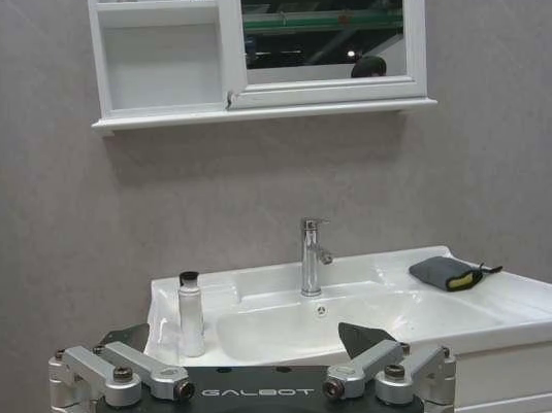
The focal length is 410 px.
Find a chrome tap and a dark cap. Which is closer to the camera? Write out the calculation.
Chrome tap: pixel (311, 255), depth ≈ 97.6 cm
Dark cap: pixel (189, 276), depth ≈ 68.4 cm
Comparison: 68.4 < 97.6
Closer to the camera: dark cap
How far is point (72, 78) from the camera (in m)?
0.940
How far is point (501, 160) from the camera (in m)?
1.108
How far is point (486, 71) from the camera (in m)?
1.069
